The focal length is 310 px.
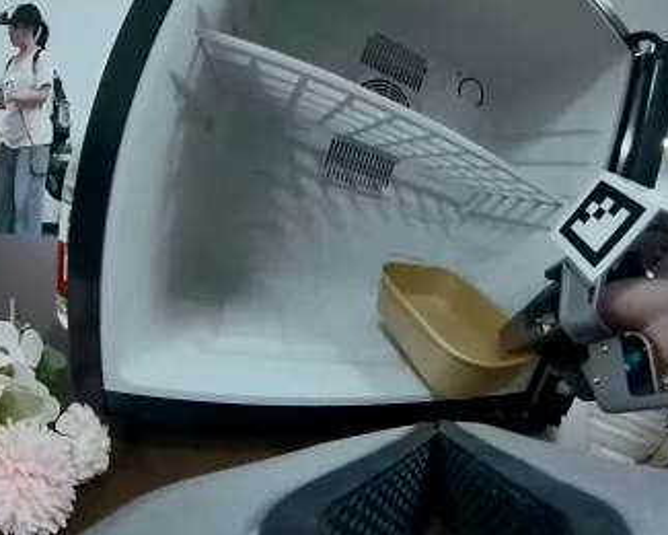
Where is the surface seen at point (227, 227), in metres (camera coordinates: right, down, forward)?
(-0.125, -0.046, 0.375)

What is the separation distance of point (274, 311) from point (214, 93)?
21.7 cm

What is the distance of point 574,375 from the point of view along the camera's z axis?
18.2 cm

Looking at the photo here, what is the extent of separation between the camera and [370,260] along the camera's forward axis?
431mm

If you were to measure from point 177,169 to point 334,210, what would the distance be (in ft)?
0.678

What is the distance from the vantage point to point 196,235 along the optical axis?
0.349 metres

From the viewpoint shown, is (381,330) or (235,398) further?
(381,330)

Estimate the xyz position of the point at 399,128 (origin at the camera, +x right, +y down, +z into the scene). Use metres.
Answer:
(0.051, -0.119, 0.248)

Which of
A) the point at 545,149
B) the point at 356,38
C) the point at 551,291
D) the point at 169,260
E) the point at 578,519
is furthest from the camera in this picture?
the point at 356,38

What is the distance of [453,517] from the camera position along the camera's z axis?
0.273 feet

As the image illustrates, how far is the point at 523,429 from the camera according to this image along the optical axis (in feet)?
0.926

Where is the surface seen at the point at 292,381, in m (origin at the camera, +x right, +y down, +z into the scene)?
(-0.033, 0.084, 0.233)

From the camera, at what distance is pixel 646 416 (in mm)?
1605

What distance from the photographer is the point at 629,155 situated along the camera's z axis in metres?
0.214

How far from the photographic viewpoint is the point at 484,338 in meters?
0.299

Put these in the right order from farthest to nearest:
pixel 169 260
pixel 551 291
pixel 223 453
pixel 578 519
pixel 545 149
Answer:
1. pixel 545 149
2. pixel 169 260
3. pixel 223 453
4. pixel 551 291
5. pixel 578 519

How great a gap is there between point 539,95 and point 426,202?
220 mm

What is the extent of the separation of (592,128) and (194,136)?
0.394 m

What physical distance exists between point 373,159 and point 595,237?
11.70 inches

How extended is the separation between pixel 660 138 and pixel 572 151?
0.334ft

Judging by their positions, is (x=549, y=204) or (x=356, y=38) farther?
(x=356, y=38)

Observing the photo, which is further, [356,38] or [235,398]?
[356,38]

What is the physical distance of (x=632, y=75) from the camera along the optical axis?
0.207 m
